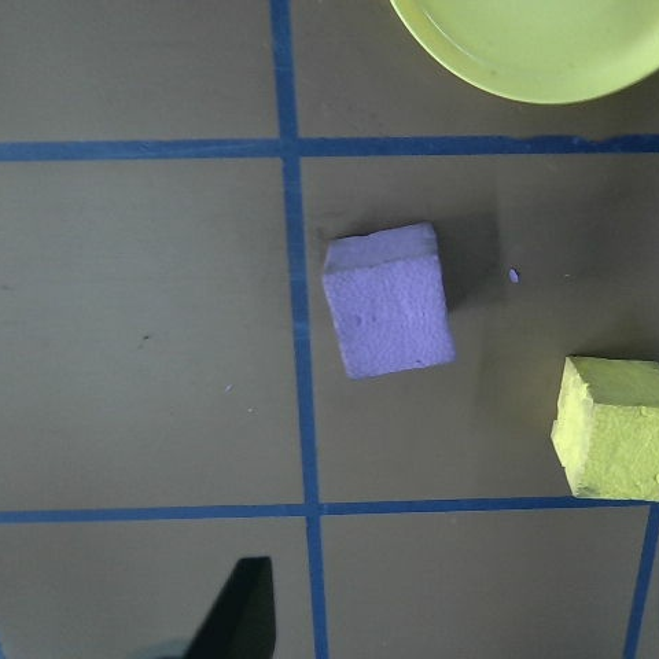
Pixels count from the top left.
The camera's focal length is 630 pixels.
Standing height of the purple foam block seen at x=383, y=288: 2.5 inches
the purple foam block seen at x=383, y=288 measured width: 2.1 inches
